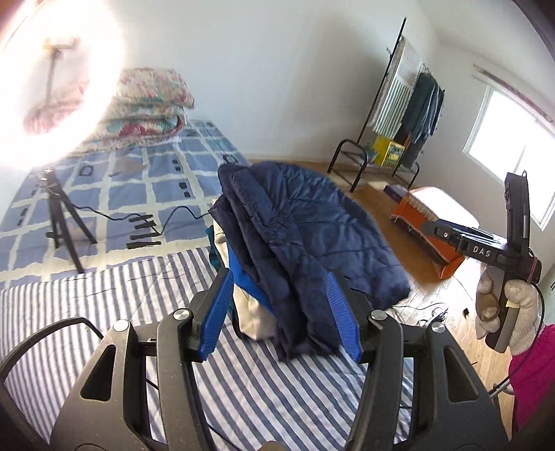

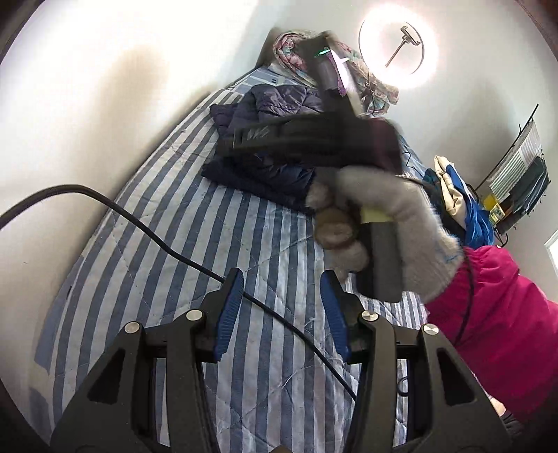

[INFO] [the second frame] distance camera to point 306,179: 0.27 m.
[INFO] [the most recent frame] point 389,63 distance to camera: 0.44 m.
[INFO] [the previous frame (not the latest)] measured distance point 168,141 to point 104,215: 0.54 m.
